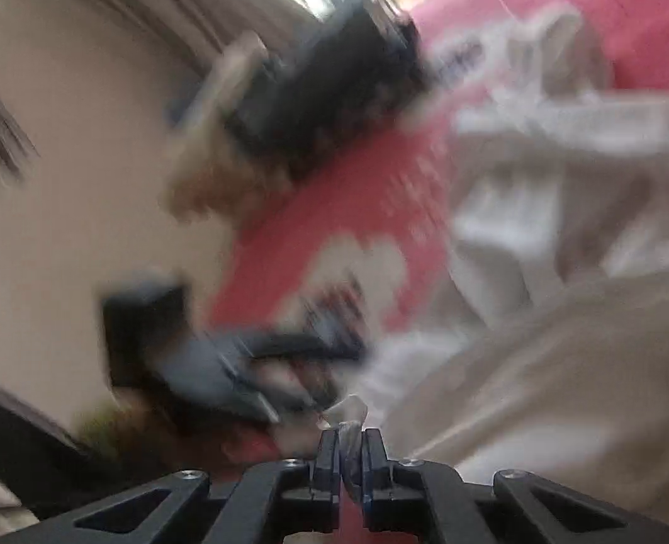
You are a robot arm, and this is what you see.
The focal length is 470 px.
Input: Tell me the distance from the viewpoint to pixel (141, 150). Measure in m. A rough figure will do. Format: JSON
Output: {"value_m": 1.7}
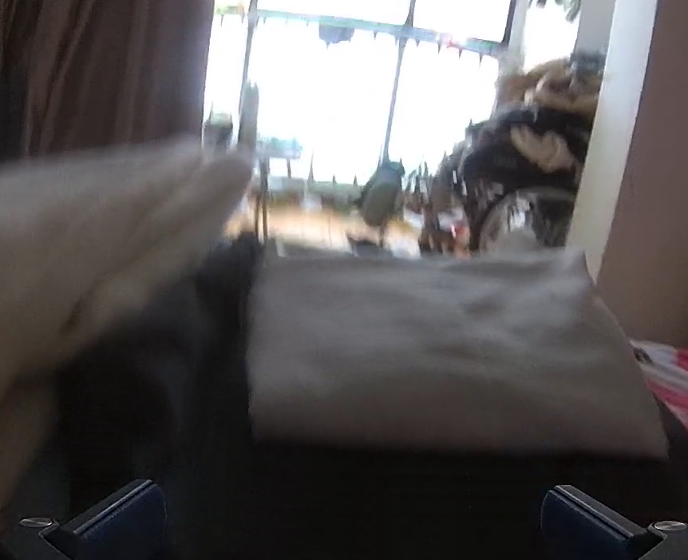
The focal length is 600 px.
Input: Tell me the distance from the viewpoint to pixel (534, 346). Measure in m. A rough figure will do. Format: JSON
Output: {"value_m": 0.3}
